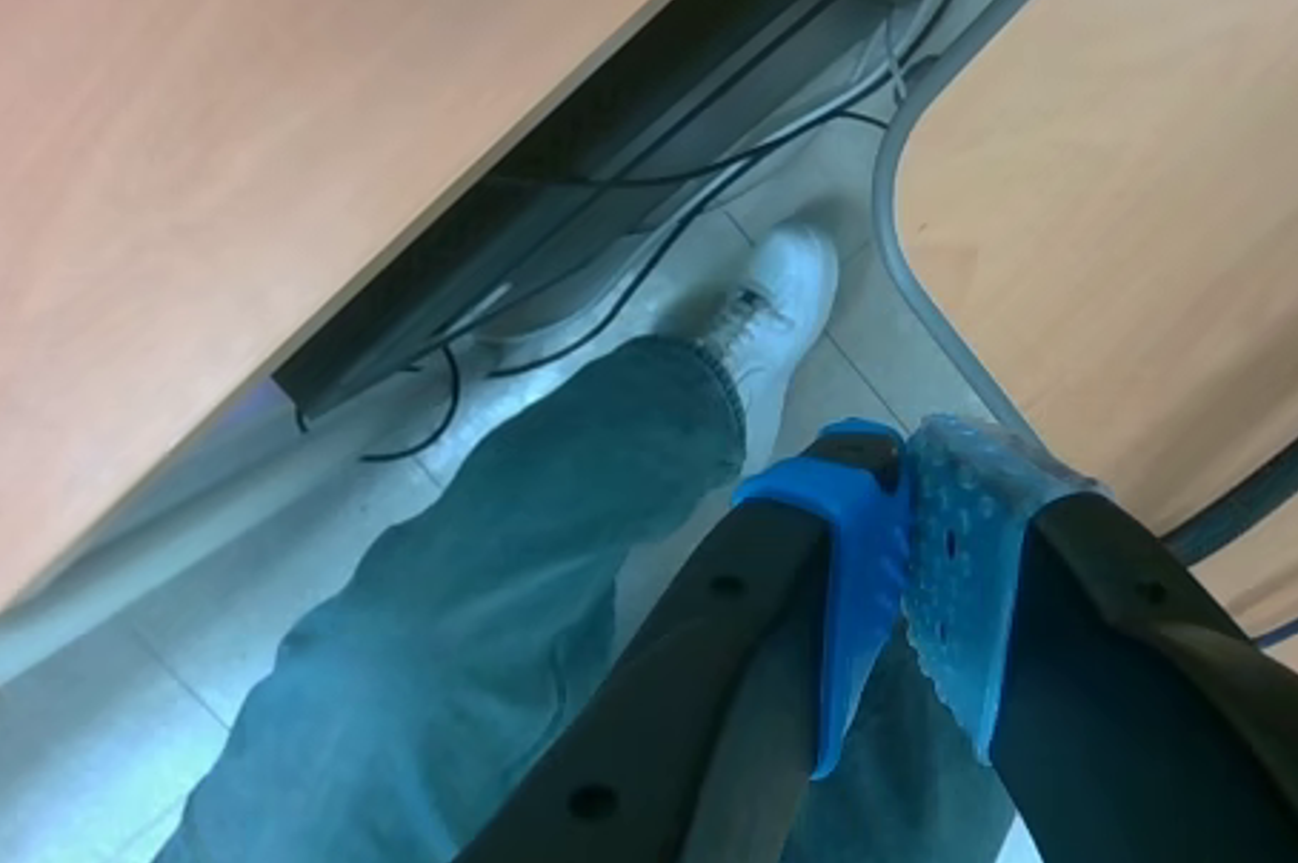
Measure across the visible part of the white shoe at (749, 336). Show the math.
True size: about 9.2 cm
Endpoints: (713, 322), (800, 358)
Size in pixels = sqrt((800 - 713)^2 + (358 - 322)^2) = 94 px
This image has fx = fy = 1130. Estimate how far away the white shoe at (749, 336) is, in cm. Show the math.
Distance from the camera = focal length * true size / size in pixels = 1130 * 9.2 / 94 = 110.6 cm
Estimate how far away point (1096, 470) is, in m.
0.408
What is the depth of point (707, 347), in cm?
108.5
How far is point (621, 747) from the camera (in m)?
0.072
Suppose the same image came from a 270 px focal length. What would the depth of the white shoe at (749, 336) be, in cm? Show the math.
Distance from the camera = focal length * true size / size in pixels = 270 * 9.2 / 94 = 26.4 cm
